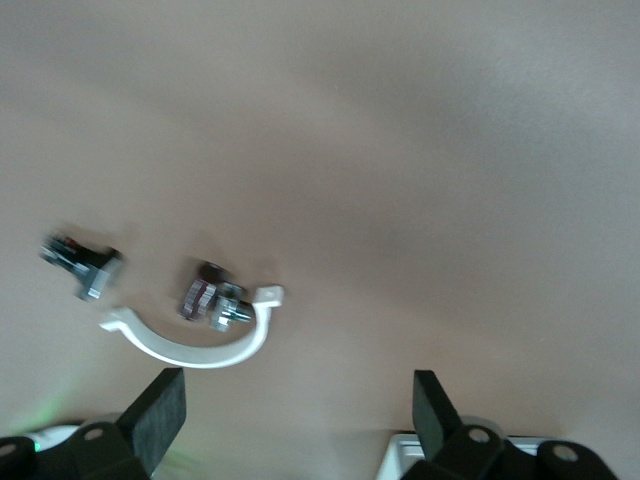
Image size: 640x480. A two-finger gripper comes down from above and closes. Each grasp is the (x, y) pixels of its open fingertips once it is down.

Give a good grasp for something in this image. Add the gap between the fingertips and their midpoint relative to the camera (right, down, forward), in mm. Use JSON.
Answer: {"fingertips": [[89, 236], [95, 300]], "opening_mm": 84, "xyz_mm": [-232, 26, 388]}

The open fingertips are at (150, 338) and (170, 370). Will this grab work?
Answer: No

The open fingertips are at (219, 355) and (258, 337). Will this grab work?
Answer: No

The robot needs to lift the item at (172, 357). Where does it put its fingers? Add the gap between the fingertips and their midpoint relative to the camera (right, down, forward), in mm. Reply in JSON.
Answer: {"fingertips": [[231, 329], [244, 362]], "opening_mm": 58, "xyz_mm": [-100, 120, 457]}

